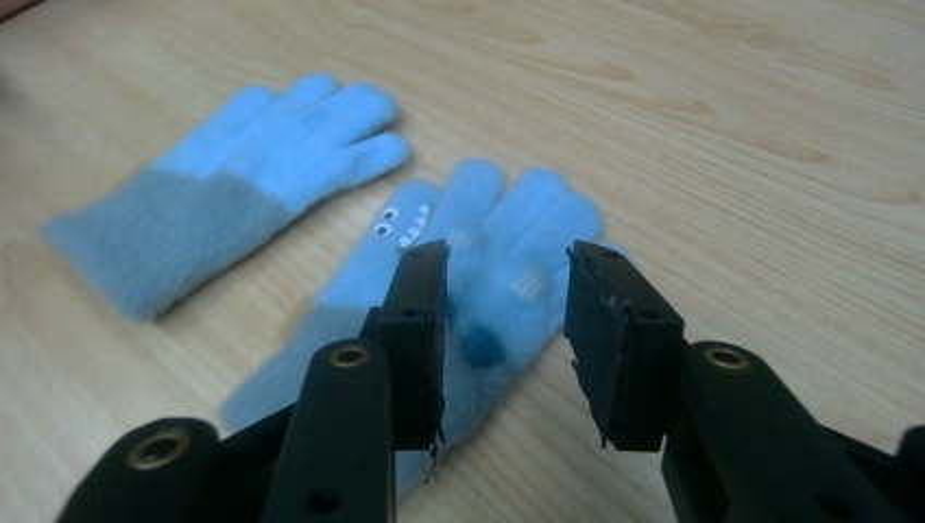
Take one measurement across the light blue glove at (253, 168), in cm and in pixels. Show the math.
Actual span ≈ 12.7 cm
Edges: (84, 273), (381, 90)
Span in the image = √((381 - 84)² + (273 - 90)²) = 349 px
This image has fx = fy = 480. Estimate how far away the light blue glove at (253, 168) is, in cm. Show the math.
Distance = focal length × actual span / span in the image = 480 × 12.7 / 349 = 17.5 cm
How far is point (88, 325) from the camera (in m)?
0.165
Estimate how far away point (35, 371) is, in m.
0.157
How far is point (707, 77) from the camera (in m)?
0.214
